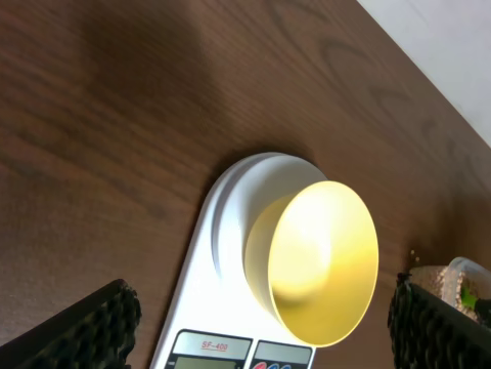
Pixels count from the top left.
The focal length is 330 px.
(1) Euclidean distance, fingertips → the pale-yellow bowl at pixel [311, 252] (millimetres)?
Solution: 207 mm.
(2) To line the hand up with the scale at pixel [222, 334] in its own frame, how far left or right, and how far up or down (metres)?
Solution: Left by 0.034 m, down by 0.142 m.
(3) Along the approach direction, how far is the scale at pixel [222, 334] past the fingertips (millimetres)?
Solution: 106 mm.
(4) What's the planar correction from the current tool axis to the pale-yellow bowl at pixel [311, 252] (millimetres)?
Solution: Right by 40 mm, down by 112 mm.
